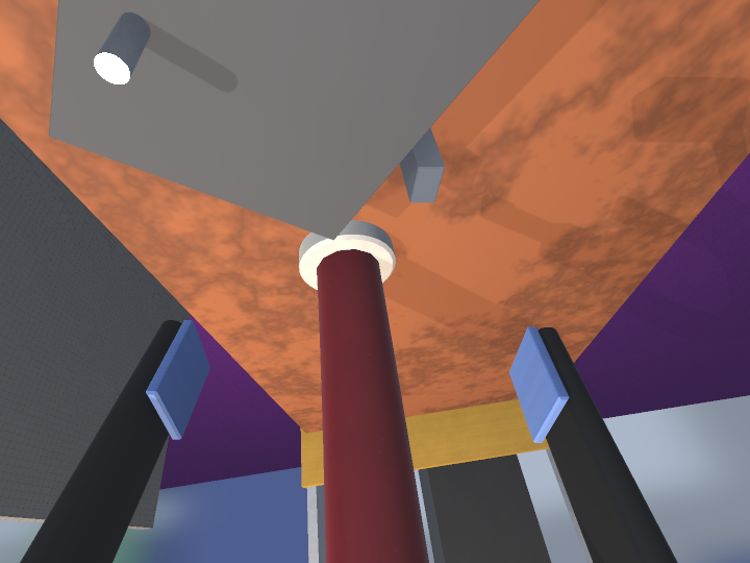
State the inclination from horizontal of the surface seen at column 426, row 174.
0°.
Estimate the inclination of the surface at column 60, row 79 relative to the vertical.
90°.
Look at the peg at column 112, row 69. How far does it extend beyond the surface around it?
32 millimetres.
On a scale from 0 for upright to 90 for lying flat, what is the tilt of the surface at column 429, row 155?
0°.
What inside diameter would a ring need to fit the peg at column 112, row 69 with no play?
10 millimetres.
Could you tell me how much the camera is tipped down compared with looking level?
35°.
